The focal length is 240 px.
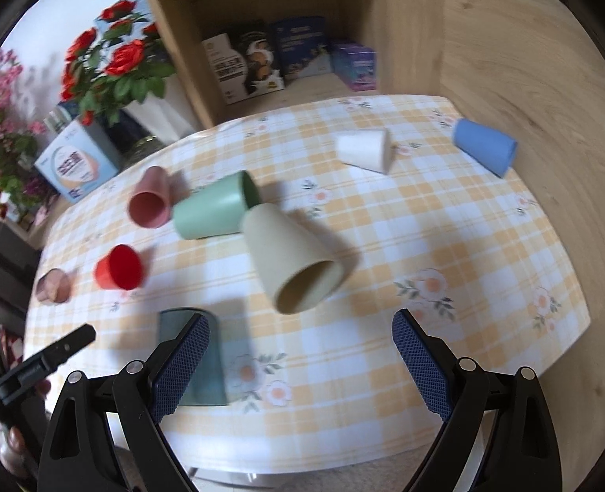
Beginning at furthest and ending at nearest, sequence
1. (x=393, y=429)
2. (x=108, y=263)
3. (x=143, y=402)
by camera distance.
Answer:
(x=108, y=263) > (x=393, y=429) > (x=143, y=402)

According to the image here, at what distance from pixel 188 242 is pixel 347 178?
0.788 feet

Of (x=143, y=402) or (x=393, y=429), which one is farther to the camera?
(x=393, y=429)

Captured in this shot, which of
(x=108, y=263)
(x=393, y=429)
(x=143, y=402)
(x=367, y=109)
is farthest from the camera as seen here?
(x=367, y=109)

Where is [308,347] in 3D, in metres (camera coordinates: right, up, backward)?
(0.006, -0.098, -0.222)

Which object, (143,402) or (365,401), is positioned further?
(365,401)

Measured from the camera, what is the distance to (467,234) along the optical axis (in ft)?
0.835

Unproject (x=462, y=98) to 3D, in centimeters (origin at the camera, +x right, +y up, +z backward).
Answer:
(34.6, 32.0, -36.7)

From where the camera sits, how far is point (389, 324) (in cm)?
22.0

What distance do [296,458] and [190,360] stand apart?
0.174 metres

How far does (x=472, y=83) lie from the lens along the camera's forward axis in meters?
0.313

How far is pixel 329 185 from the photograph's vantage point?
1.071 feet

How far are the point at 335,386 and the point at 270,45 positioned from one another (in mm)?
724

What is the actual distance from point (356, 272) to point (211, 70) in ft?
2.018

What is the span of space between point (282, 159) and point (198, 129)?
27.1 centimetres

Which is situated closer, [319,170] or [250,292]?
[250,292]

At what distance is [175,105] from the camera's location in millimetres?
401

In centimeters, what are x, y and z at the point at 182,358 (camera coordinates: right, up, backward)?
(-4.7, -4.4, -8.0)

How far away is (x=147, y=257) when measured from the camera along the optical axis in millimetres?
316

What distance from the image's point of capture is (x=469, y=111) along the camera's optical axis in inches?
14.30

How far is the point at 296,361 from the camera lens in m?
0.216

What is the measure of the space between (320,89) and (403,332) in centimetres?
65.3

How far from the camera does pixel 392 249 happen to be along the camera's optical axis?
0.262 metres
